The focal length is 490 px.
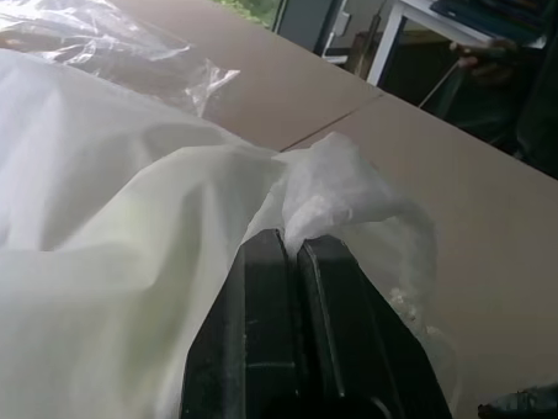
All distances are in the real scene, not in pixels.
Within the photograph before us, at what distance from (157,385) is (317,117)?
0.412m

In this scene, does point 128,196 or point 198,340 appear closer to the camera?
point 198,340

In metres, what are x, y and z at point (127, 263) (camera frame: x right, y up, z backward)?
(-0.034, -0.012, -0.107)

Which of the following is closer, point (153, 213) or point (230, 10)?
point (153, 213)

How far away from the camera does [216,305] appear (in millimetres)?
71

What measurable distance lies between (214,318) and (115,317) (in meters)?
0.041

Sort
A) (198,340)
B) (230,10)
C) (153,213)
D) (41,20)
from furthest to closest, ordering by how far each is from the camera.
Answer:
(230,10), (41,20), (153,213), (198,340)

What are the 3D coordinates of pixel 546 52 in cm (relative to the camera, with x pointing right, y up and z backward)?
(50.6, 29.9, -96.1)

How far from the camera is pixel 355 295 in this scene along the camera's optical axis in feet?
0.232

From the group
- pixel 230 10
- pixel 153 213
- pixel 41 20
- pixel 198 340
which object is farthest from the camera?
pixel 230 10

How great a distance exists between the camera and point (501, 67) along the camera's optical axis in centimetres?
97.4

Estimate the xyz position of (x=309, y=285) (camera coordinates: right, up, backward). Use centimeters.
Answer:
(0.5, -1.1, -7.4)

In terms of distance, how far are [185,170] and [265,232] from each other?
4.0 centimetres

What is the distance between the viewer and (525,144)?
3.174 feet

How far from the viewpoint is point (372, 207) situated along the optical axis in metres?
0.099

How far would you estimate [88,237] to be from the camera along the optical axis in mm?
116

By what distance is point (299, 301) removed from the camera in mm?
75

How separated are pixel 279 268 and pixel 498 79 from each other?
1.038 meters

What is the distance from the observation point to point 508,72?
97.8 centimetres

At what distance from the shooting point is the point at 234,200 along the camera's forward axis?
4.54 inches

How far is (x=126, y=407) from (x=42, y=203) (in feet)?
0.264
